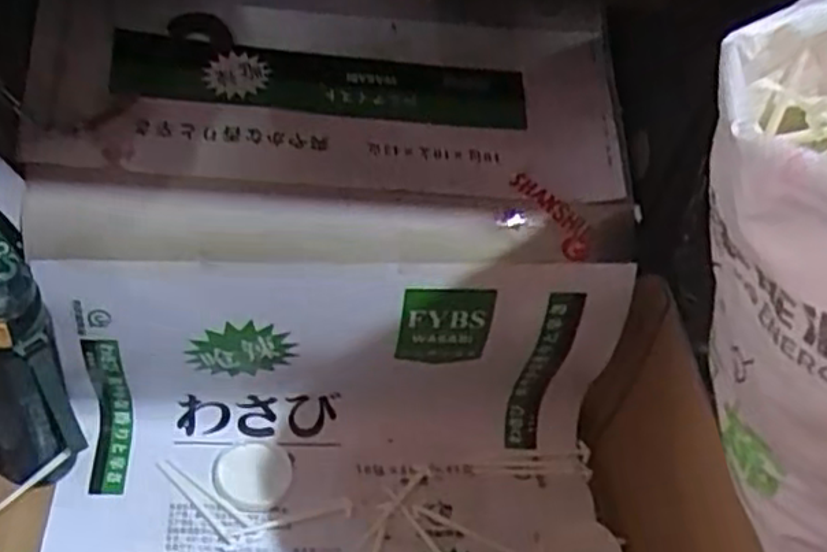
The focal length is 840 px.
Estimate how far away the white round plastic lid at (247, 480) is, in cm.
87.6
